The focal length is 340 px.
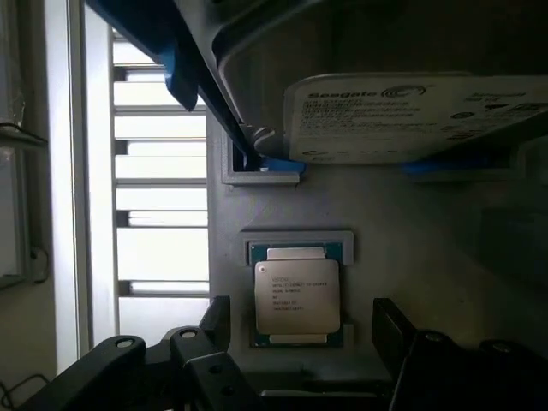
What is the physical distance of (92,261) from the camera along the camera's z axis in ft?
0.629

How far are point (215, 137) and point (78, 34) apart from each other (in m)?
0.098

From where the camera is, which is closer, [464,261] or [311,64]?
[311,64]

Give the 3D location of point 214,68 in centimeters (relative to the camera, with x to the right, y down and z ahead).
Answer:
(-1.0, -2.3, 5.6)

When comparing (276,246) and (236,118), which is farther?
(276,246)

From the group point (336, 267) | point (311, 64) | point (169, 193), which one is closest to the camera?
point (311, 64)

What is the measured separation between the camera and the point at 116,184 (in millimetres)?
189

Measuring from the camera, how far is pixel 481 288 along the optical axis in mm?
177

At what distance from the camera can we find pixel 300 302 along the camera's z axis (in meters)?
0.167

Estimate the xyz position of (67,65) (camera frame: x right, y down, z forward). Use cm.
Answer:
(-11.3, -7.9, 18.3)

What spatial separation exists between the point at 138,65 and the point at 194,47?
15.8 centimetres

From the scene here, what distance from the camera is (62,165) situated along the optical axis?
186mm

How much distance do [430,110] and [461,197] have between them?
11.9 cm

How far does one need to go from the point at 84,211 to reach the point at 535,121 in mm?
207

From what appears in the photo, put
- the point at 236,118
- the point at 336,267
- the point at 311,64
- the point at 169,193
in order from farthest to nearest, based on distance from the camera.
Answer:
the point at 169,193 > the point at 336,267 > the point at 236,118 > the point at 311,64

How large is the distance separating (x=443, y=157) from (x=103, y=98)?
0.179 m

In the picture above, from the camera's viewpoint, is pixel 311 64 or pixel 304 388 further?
pixel 304 388

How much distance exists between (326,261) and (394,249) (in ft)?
0.129

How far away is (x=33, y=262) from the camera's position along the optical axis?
0.992 m

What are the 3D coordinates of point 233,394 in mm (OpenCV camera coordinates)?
(-9, 39, 71)

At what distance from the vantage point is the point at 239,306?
0.182 meters

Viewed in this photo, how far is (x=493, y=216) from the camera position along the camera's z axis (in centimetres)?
16.7

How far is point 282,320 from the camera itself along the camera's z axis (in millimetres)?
168
